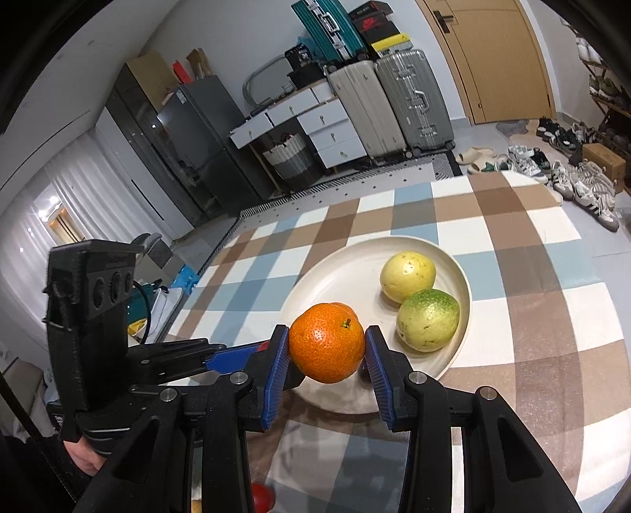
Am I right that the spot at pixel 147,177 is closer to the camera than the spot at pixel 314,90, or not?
no
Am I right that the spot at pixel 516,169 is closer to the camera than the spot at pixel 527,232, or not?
no
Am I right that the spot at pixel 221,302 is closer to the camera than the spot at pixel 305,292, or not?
no
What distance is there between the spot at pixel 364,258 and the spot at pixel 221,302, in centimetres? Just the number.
26.7
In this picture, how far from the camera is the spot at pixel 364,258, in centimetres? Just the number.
28.3
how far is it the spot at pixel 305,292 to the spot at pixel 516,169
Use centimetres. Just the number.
110.2
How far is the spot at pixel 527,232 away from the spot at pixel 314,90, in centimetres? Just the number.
164.4
